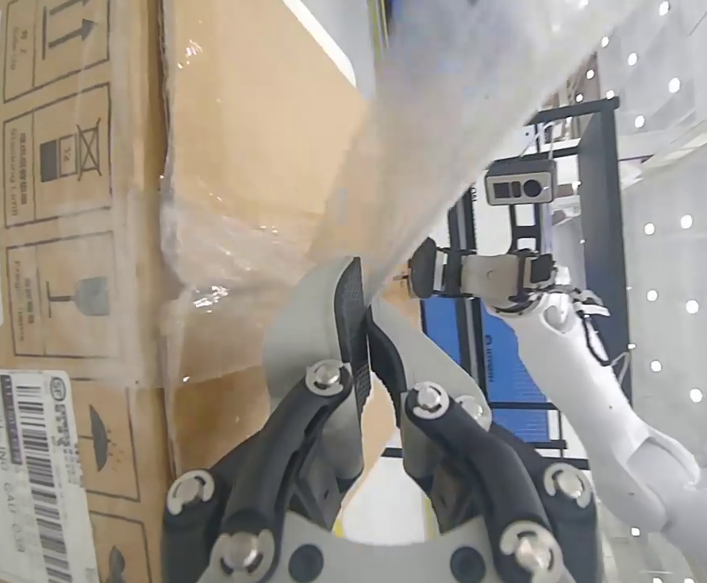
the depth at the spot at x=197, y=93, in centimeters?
About 11.0 cm
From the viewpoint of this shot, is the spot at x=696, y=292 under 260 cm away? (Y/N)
N
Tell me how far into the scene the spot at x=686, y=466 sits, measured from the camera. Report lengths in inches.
About 16.5 in
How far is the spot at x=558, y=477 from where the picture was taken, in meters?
About 0.065 m
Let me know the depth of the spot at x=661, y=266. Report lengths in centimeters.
About 478.4 cm
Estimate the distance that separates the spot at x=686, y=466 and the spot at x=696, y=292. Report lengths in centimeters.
About 557.2 cm
